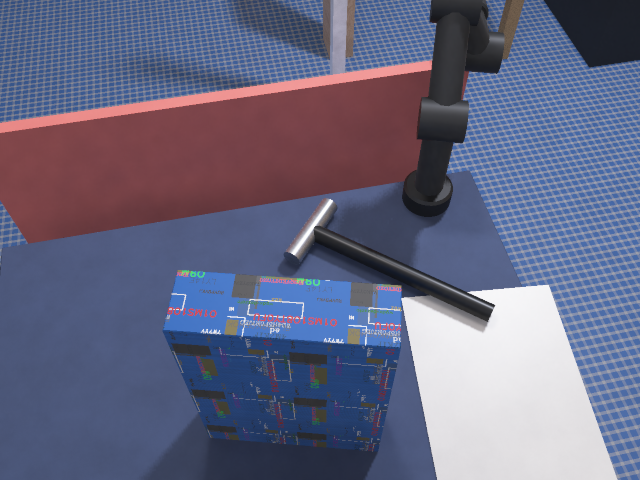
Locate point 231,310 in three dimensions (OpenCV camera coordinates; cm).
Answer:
(-7.7, 6.1, 56.3)

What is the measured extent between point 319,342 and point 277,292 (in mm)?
61

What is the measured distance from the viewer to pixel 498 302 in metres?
0.884

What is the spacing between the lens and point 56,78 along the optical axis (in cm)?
250.8

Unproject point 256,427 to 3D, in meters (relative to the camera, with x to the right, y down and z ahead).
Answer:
(-0.072, 0.212, 0.735)

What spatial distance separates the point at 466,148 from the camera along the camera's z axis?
2287mm

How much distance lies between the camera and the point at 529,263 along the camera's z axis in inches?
79.06

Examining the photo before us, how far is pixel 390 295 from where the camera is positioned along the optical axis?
571mm

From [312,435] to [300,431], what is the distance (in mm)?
17

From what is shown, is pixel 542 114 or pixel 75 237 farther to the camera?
pixel 542 114

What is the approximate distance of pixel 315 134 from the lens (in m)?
1.025

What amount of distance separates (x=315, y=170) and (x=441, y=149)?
0.928ft

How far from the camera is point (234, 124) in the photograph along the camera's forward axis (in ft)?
3.190

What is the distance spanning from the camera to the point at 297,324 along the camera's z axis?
21.83 inches

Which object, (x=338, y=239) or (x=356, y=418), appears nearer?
(x=356, y=418)

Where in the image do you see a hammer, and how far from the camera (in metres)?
(379,262), 0.894 metres

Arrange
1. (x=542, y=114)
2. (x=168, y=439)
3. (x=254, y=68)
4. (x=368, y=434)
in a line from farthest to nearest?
(x=254, y=68)
(x=542, y=114)
(x=168, y=439)
(x=368, y=434)

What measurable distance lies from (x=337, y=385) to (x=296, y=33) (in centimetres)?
226.9
